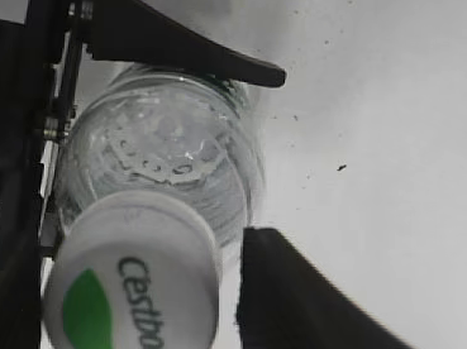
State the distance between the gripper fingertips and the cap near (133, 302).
1.3 centimetres
